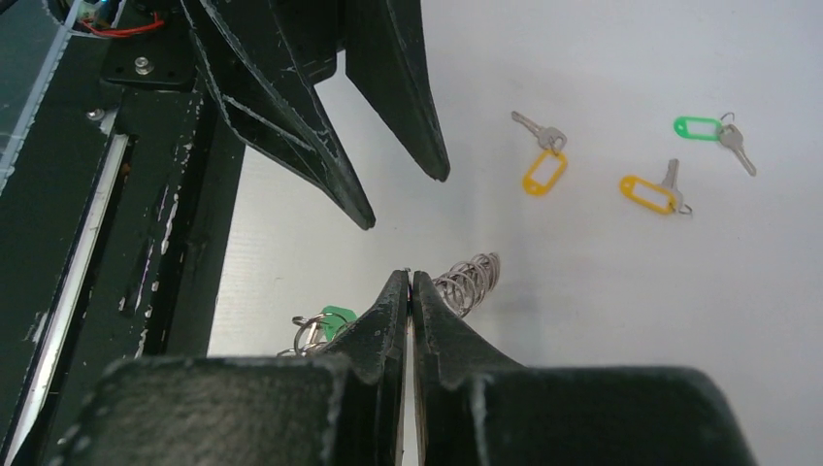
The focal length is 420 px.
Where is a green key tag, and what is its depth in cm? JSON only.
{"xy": [693, 126], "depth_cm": 38.4}
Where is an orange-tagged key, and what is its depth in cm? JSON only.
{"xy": [546, 169], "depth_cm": 35.0}
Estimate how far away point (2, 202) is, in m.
0.29
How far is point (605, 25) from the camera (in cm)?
42.2
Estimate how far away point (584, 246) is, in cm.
32.8
